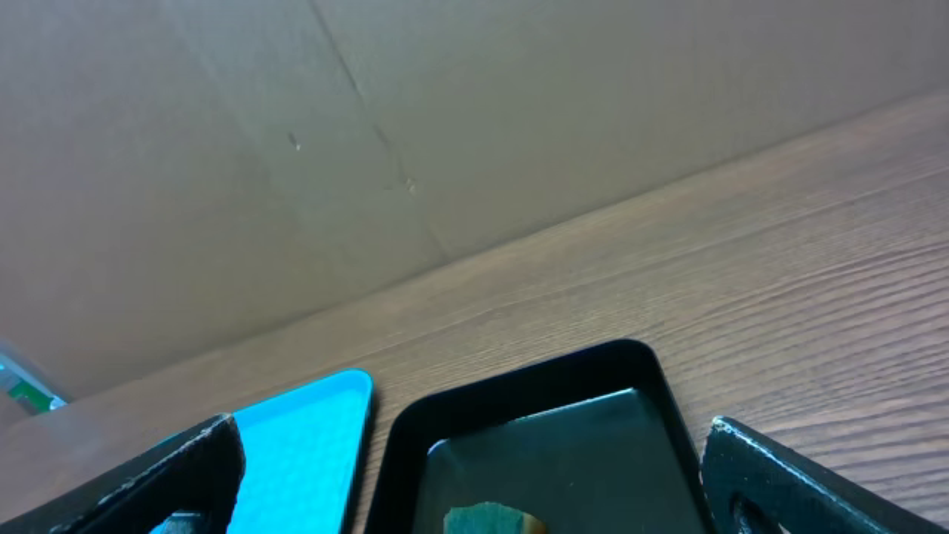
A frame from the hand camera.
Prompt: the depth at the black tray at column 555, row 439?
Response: about 0.321 metres

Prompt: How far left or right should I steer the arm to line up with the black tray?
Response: right by 0.056 metres

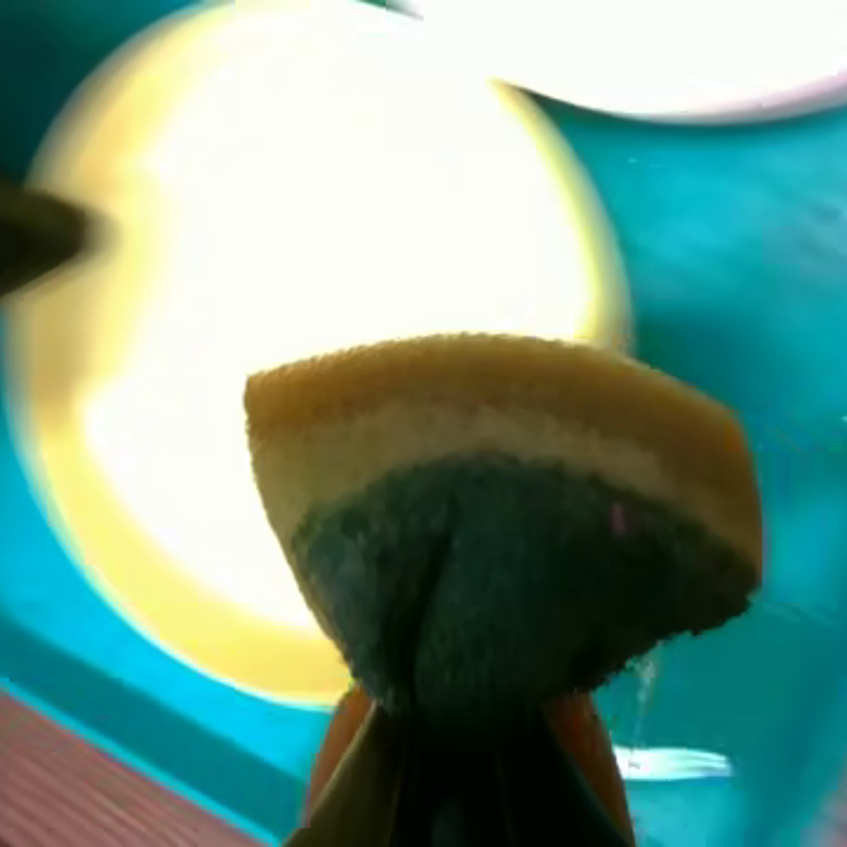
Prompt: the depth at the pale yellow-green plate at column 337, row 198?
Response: about 0.209 metres

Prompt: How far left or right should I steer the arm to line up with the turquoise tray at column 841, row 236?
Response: right by 0.086 metres

